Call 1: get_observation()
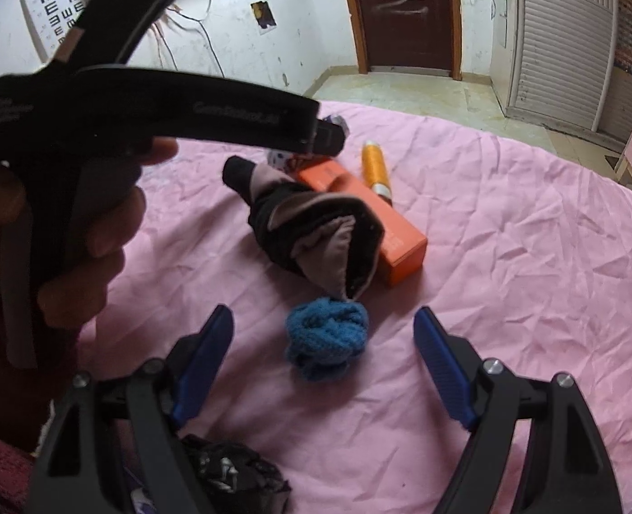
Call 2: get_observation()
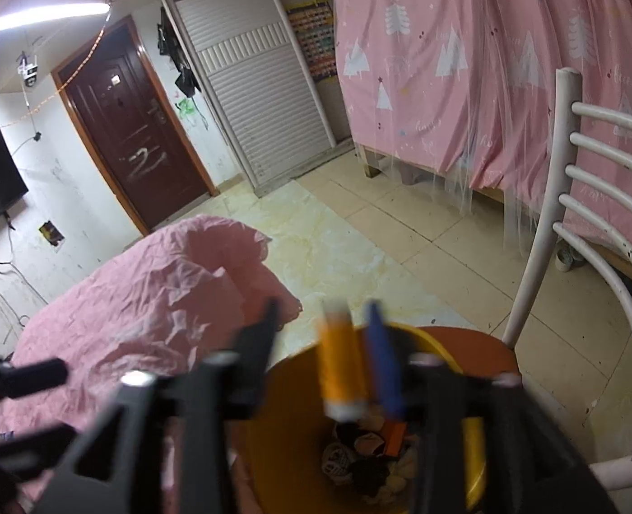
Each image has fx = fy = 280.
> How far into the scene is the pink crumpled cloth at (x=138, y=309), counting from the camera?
Along the camera's viewing axis, the pink crumpled cloth at (x=138, y=309) is 24.1 centimeters out.
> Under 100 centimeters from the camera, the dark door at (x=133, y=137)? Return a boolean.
false
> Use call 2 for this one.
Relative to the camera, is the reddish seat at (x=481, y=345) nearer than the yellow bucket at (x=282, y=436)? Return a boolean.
false
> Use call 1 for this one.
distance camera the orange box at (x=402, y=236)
The depth of the orange box at (x=402, y=236) is 12.5 centimeters.
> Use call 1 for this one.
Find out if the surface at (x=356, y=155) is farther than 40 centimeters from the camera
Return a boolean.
false
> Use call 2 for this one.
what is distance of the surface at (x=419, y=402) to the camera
The camera depth at the surface at (x=419, y=402) is 6.3 centimeters.
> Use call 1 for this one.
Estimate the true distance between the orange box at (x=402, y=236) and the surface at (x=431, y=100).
The direct distance between the orange box at (x=402, y=236) and the surface at (x=431, y=100) works out to 200.4 centimeters.
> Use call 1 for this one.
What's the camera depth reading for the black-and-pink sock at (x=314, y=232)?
Looking through the camera, the black-and-pink sock at (x=314, y=232) is about 11.4 centimeters away.
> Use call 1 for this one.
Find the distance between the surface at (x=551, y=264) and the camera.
The camera's distance to the surface at (x=551, y=264) comes out to 11.8 centimeters.
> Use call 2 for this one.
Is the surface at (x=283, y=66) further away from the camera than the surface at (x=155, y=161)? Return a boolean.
false
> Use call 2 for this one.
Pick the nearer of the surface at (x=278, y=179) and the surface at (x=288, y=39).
Looking at the surface at (x=278, y=179) and the surface at (x=288, y=39), the camera sits closer to the surface at (x=288, y=39).
